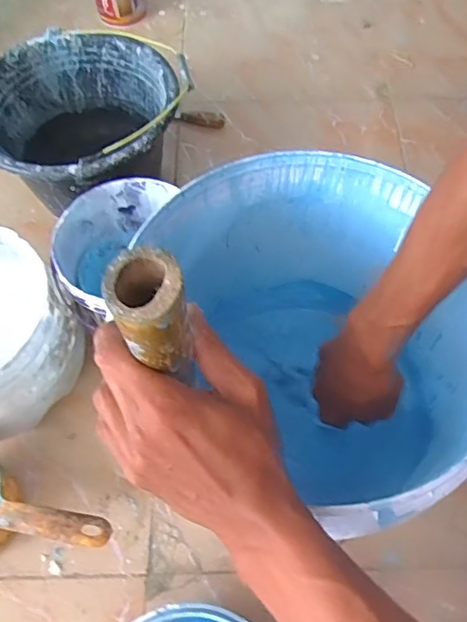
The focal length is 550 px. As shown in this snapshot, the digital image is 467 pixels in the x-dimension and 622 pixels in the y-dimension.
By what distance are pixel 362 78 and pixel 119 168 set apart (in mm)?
576

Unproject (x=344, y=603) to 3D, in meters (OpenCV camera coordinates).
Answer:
(0.054, 0.140, 0.265)

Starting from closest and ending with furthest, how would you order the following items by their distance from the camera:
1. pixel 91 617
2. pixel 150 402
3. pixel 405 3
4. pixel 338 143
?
1. pixel 150 402
2. pixel 91 617
3. pixel 338 143
4. pixel 405 3

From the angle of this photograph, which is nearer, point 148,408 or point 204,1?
point 148,408

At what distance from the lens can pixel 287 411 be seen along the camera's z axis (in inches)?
26.05

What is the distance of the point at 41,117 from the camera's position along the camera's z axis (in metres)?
0.909

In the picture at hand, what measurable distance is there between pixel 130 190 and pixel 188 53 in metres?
0.517

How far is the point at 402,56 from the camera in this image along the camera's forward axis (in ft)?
3.488

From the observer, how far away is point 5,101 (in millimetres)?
848

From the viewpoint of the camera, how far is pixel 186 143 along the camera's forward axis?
0.981 meters

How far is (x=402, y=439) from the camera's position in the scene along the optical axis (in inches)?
23.81

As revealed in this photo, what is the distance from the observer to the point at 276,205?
1.750 feet

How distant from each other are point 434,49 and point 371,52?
0.422ft

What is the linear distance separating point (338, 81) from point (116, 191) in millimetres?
571

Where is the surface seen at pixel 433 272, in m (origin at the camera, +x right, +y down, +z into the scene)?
(0.140, -0.027, 0.378)

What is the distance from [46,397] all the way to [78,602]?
0.777ft

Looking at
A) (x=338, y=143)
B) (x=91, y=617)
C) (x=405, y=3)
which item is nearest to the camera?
(x=91, y=617)

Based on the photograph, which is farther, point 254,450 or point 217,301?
point 217,301

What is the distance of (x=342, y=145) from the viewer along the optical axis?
3.257 ft

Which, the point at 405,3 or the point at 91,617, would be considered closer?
the point at 91,617

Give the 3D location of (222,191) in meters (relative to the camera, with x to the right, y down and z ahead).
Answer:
(-0.010, -0.109, 0.495)

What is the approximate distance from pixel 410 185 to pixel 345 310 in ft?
0.690

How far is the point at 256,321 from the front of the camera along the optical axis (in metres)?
0.656
